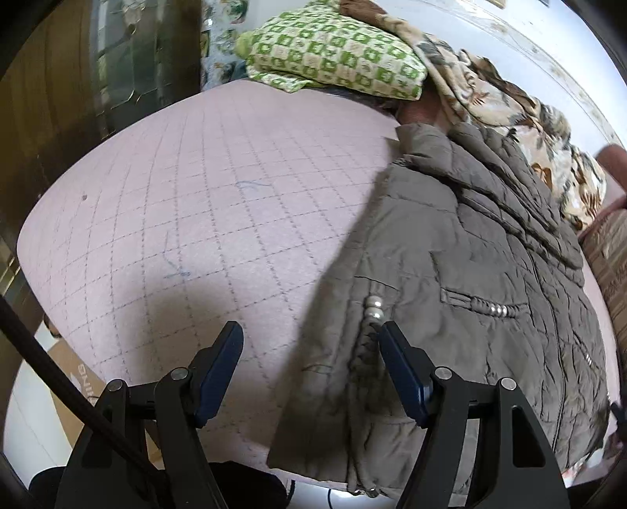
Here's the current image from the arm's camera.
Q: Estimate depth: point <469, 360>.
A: 5.1 inches
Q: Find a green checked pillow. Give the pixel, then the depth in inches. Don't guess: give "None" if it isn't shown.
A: <333, 58>, 17.2 inches
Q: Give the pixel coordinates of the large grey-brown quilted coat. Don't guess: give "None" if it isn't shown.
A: <462, 274>
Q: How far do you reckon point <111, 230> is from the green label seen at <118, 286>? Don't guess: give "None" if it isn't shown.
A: None
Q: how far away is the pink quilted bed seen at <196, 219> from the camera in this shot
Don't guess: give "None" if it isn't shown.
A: 7.8 inches
